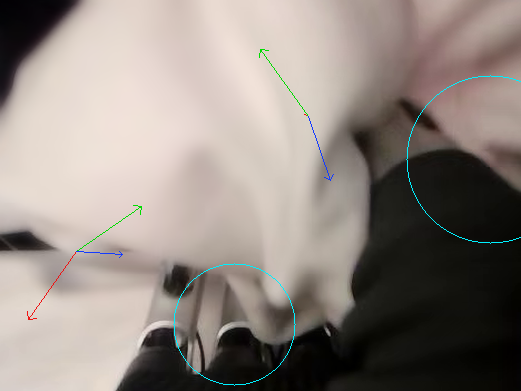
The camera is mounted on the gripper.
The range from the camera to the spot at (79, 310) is 16.0 centimeters.
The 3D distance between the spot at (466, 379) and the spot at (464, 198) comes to 3.1 centimeters.
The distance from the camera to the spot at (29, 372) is 15.8 centimeters.
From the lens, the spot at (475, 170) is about 6.6 centimeters away.
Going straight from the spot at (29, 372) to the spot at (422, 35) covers 18.9 centimeters.
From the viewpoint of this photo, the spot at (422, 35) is 7.8 centimeters away.
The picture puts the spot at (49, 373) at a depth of 15.7 centimeters.
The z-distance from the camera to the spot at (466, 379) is 4.3 centimeters.
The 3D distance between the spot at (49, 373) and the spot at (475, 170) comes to 17.4 centimeters.
